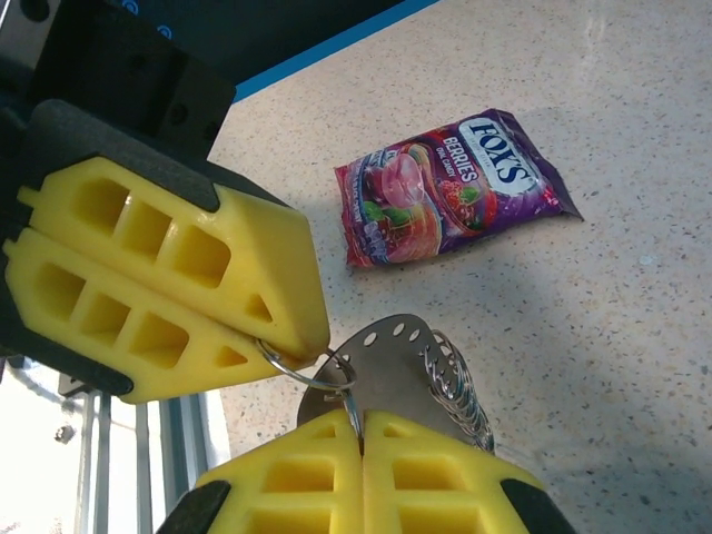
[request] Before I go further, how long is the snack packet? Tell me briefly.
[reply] Estimated 6.3 inches.
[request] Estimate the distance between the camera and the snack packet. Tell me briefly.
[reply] Close to 12.3 inches.
